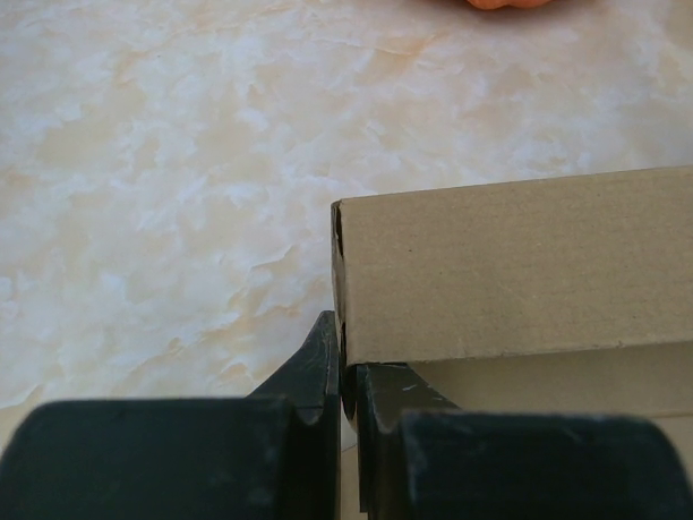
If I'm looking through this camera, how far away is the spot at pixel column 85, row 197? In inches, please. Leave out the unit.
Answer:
10.7
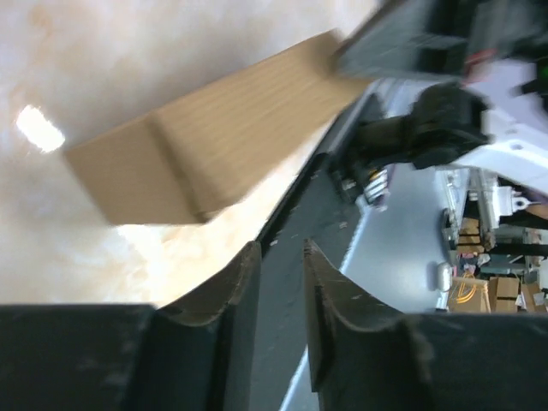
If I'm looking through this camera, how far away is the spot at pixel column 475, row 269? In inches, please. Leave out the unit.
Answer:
189.4
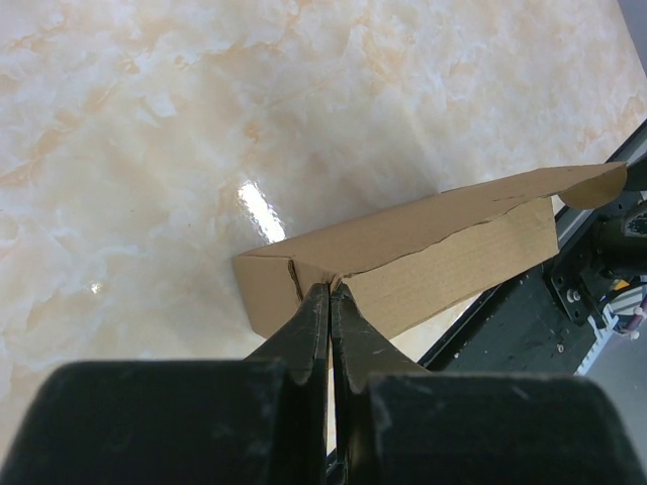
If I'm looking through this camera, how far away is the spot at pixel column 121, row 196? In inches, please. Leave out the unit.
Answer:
8.6
